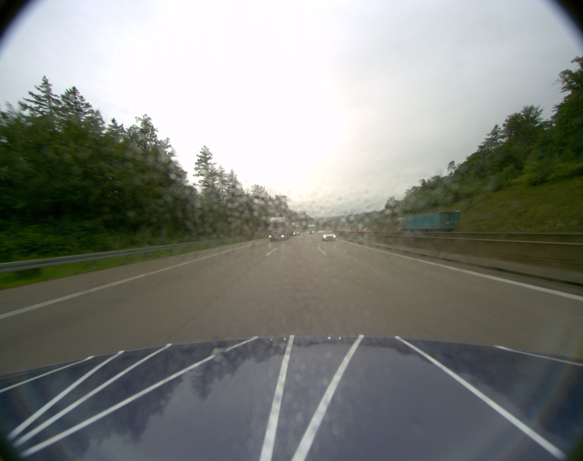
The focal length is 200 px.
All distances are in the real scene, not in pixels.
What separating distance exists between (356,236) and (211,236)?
825 inches

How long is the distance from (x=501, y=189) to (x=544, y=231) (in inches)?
876

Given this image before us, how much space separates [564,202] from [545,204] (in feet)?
7.74

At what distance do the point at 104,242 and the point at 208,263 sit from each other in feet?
27.3

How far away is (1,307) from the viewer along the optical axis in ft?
16.6

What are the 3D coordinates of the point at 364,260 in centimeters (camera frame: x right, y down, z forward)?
(386, 146, 1101)

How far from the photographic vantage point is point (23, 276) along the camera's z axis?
7192 millimetres

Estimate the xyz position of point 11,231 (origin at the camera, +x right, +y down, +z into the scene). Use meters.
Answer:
(-14.38, -0.08, 10.48)

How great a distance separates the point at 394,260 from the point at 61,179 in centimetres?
2252

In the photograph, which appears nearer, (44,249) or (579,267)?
(579,267)

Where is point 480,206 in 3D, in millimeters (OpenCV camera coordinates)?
(37620, -5152, 41020)

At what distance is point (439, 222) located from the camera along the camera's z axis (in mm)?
28376

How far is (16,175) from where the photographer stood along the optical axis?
10714 mm

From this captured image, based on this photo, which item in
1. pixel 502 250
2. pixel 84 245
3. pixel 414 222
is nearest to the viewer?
pixel 502 250

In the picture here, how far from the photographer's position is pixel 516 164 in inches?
2297

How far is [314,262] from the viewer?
1066 centimetres

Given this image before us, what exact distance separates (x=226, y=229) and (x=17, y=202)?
29.6 metres

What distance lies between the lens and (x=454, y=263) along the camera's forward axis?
8827mm

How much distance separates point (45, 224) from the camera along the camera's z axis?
1203cm

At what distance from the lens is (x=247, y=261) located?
11490 mm

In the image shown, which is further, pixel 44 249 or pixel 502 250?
pixel 44 249

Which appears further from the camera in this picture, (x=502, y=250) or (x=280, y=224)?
(x=280, y=224)

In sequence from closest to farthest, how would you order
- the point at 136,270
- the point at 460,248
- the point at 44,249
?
the point at 460,248
the point at 136,270
the point at 44,249
